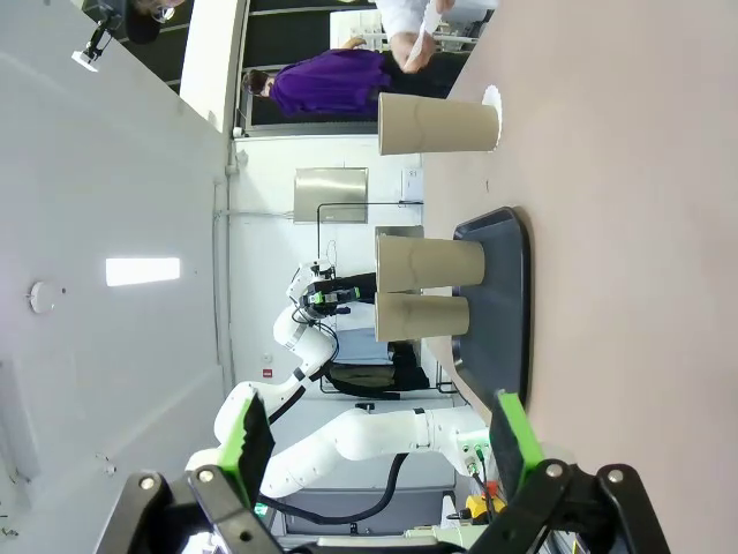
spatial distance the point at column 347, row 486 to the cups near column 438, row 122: 15.0 feet
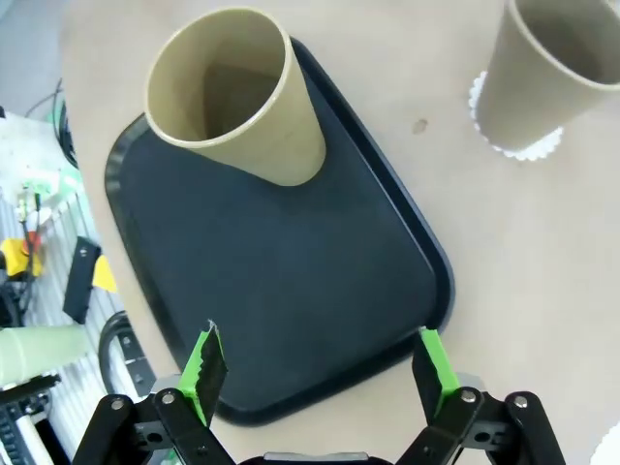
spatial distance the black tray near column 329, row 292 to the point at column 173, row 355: 0.5 feet
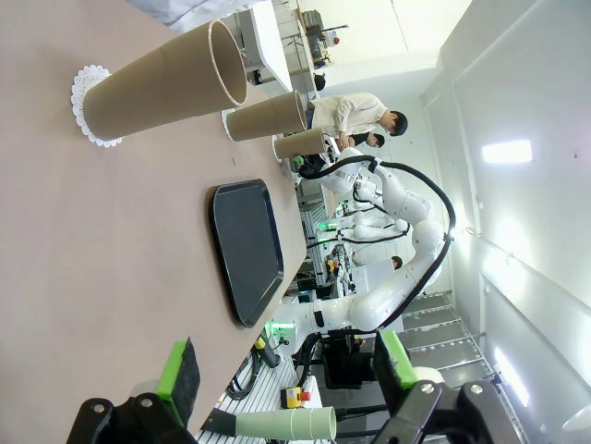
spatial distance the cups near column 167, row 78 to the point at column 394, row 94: 14.5 feet
